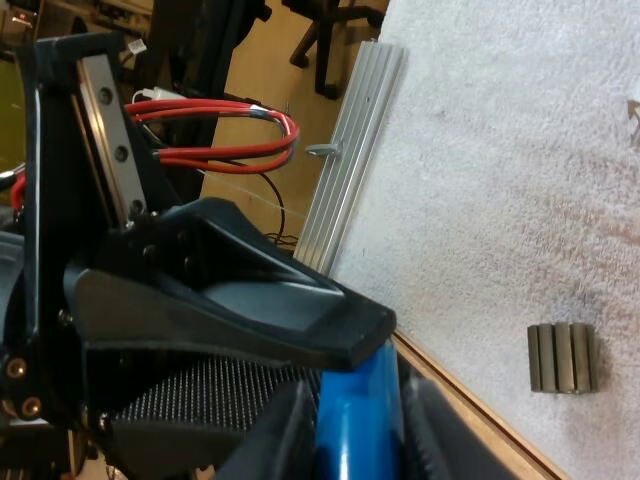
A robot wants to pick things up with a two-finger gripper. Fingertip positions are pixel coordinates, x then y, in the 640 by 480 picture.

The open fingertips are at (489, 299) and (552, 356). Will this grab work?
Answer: No

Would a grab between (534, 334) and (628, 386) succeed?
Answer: Yes

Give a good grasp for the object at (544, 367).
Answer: [[527, 352], [636, 375]]

